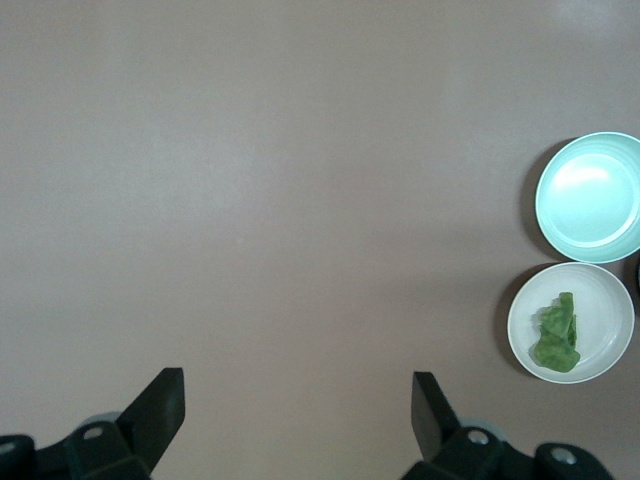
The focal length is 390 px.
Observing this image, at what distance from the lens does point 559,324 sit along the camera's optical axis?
60.1 cm

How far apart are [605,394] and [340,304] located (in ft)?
1.542

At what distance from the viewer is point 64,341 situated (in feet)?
2.102

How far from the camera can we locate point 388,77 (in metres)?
0.588

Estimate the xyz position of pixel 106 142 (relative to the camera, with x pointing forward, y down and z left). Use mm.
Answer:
(603, -160, 340)

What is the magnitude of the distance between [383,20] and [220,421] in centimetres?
69.5

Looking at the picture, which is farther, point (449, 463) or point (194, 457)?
point (194, 457)

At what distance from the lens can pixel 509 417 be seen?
2.127 feet

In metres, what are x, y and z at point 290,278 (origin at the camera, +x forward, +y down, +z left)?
(0.625, 0.055, 0.053)

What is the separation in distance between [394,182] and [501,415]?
1.414 feet

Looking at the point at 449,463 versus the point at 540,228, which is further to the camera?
the point at 540,228

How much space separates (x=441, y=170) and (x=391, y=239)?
0.434 ft

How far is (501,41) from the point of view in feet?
1.904

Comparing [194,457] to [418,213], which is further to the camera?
[194,457]

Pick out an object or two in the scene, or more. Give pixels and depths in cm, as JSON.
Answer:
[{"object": "lettuce", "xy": [557, 333], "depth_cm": 60.0}]

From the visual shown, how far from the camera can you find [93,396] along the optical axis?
0.652m

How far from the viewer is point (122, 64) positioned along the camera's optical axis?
0.589m

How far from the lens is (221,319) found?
634 mm
